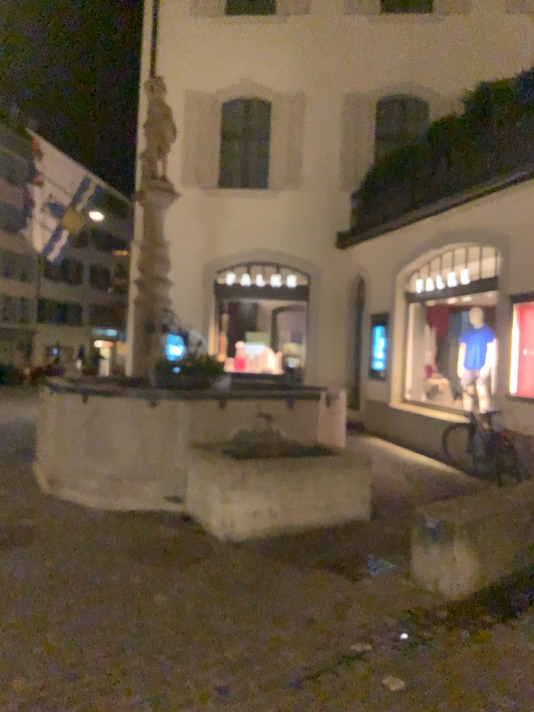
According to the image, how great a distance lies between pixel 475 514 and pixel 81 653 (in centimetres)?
252

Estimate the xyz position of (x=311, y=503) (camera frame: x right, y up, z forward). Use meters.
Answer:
(0.38, -1.29, 4.99)

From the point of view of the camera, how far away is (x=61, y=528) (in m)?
4.66

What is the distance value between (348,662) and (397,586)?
1.02 meters

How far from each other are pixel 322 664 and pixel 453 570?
1210 mm

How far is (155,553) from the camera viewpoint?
4320 millimetres

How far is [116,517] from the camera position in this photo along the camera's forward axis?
194 inches

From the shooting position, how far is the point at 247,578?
4.00 meters

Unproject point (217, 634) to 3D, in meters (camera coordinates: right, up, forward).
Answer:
(-0.26, -1.54, 3.24)

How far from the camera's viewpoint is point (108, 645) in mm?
3113

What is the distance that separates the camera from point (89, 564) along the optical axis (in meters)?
4.10

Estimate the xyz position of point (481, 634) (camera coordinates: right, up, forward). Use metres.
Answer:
(1.18, -1.56, 3.30)

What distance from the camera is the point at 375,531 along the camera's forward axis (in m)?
4.90

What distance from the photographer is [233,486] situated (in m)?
4.80

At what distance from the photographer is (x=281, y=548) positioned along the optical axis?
4.55 metres
